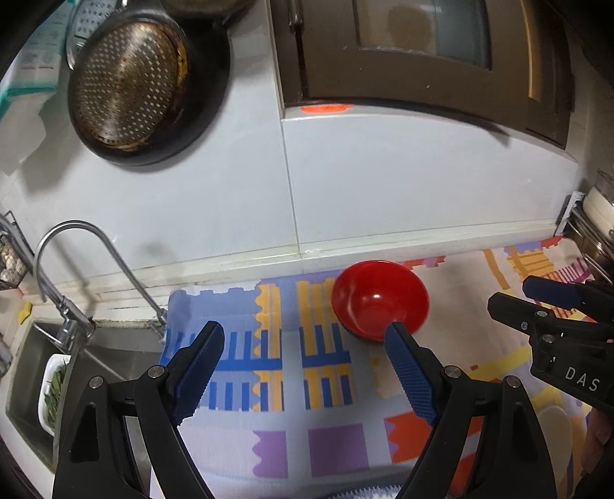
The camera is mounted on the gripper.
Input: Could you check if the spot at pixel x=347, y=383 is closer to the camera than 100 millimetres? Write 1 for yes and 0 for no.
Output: 0
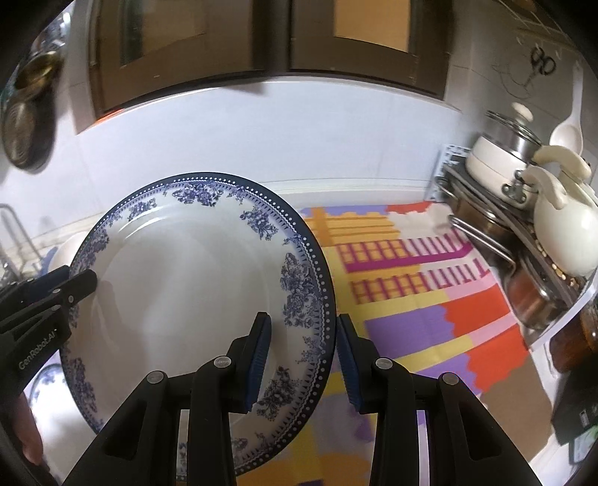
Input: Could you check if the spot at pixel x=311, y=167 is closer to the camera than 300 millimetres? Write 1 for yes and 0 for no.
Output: 0
